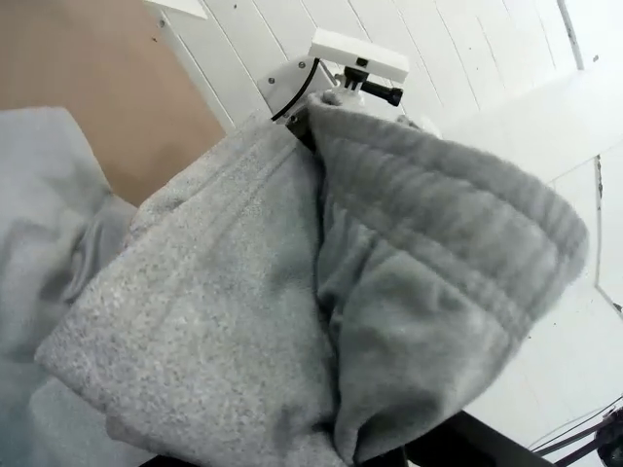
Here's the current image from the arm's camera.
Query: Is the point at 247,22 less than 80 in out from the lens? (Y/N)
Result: Y
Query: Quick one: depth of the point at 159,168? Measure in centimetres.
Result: Around 42.6 cm
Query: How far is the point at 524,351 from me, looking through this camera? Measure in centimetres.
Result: Around 222.7 cm
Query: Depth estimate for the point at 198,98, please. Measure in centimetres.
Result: Around 66.5 cm
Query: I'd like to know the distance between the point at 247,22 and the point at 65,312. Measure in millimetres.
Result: Around 1567 mm
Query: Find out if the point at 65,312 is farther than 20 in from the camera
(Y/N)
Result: N
